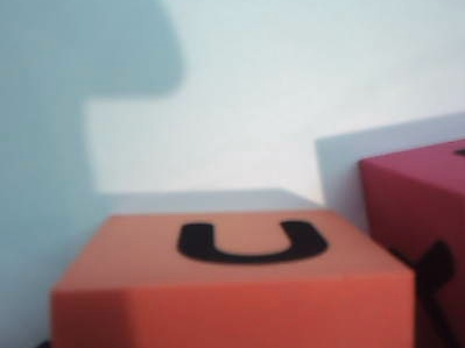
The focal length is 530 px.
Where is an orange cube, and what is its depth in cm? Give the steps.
Location: (208, 320)
Opposite edges: (53, 320), (413, 320)
Apparent size = 413 - 53 = 360 px
Real size ≈ 5.2 cm
Distance = focal length × real size / apparent size = 530 × 5.2 / 360 = 7.7 cm
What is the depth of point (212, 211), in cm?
12.5
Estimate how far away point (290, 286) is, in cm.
7.6
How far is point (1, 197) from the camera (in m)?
0.118
